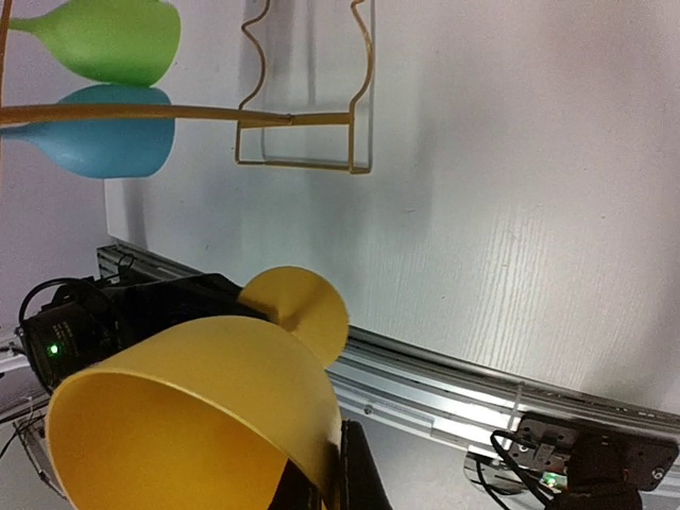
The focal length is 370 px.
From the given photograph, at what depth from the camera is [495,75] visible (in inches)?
11.19

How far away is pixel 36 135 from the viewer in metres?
0.186

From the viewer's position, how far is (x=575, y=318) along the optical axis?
293 mm

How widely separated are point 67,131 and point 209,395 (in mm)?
242

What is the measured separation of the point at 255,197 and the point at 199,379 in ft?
1.392

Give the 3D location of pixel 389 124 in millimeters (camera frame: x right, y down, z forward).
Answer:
(58, -133, 353)

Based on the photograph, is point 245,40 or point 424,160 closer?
point 424,160

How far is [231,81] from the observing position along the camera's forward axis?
1.485 ft

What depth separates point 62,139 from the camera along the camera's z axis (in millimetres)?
201

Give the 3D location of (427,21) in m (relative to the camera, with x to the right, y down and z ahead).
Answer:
(0.094, -0.231, 0.302)

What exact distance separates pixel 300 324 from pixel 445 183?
0.204 metres

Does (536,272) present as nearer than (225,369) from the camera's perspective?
No

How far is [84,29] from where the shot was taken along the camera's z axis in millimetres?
183

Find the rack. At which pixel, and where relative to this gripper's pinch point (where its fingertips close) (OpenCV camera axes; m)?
(159, 112), offset (-0.121, -0.153, 0.131)

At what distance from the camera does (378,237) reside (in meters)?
0.390

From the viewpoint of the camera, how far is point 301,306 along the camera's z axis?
0.747 ft

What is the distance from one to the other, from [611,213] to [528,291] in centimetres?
11.0

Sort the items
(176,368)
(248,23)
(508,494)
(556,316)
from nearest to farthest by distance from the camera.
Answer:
(176,368) → (556,316) → (508,494) → (248,23)
